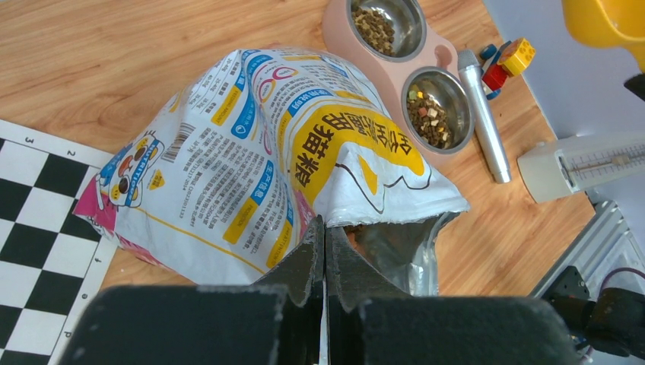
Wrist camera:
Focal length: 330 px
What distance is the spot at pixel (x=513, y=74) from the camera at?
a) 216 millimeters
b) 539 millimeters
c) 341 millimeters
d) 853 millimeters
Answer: b
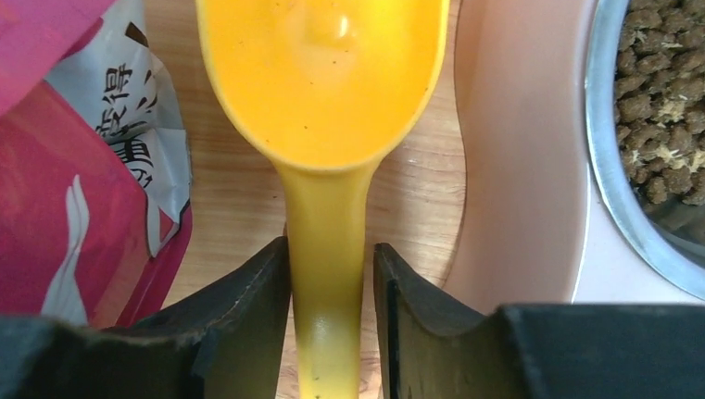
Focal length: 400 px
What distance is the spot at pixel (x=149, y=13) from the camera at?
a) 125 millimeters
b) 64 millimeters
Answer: a
